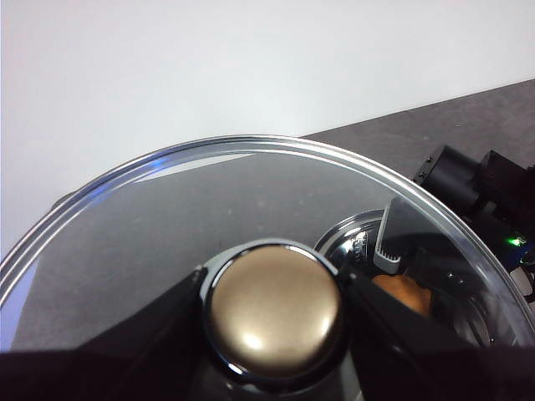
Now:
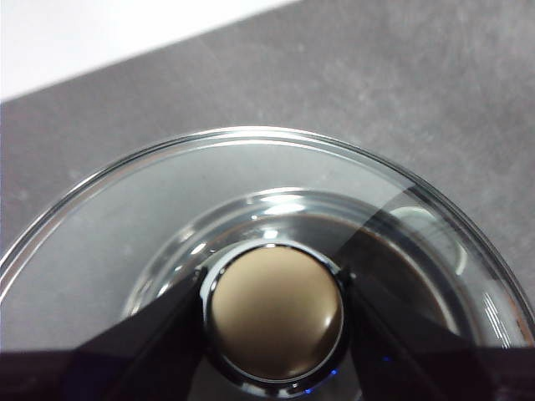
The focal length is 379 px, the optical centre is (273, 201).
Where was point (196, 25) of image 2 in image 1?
[347, 119]
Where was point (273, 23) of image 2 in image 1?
[405, 121]
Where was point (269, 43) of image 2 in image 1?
[401, 134]
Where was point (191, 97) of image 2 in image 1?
hidden
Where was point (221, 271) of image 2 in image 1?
moved
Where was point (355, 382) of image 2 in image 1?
moved
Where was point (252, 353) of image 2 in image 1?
moved
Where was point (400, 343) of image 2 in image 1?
on the gripper
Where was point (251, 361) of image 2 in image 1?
moved
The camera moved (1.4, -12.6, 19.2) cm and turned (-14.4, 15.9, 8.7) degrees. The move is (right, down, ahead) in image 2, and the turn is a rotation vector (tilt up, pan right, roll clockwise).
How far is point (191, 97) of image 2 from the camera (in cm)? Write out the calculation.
Same point in image 1: hidden, so can't triangulate
Depth by eye ≈ 58.0 cm
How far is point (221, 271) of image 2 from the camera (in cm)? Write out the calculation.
Same point in image 1: it moved, so can't triangulate
Depth by eye ≈ 10.9 cm
